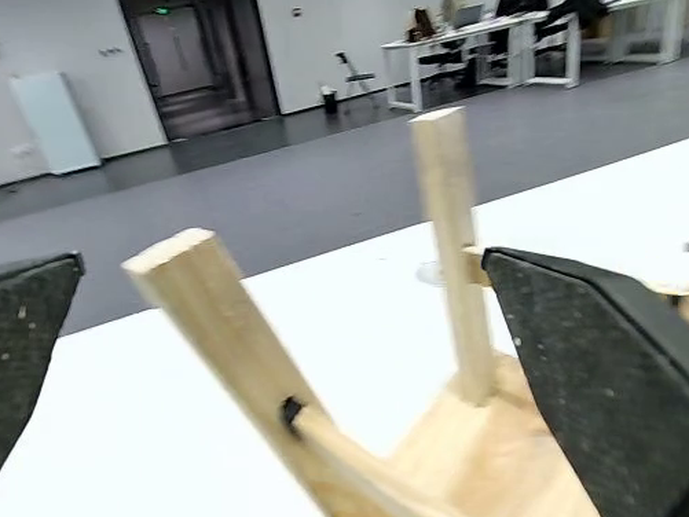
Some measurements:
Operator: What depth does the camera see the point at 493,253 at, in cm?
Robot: 10.7
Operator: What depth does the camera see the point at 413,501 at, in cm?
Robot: 15.2
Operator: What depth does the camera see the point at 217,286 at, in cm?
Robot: 15.3
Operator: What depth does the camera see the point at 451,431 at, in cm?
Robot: 30.8
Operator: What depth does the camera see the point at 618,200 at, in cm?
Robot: 62.1
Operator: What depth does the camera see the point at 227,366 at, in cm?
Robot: 16.3
